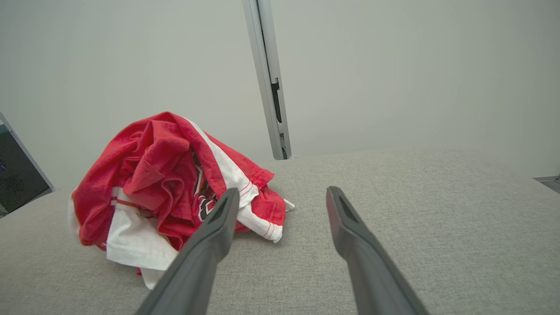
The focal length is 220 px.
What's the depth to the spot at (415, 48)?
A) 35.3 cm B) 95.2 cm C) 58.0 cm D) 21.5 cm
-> C) 58.0 cm
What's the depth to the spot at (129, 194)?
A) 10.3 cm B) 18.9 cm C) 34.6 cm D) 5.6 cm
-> B) 18.9 cm
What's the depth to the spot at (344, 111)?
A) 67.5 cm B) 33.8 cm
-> A) 67.5 cm
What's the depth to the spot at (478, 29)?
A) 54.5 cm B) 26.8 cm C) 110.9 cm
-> A) 54.5 cm
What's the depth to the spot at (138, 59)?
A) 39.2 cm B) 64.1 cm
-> B) 64.1 cm
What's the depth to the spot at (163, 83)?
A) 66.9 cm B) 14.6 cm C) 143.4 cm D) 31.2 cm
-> A) 66.9 cm
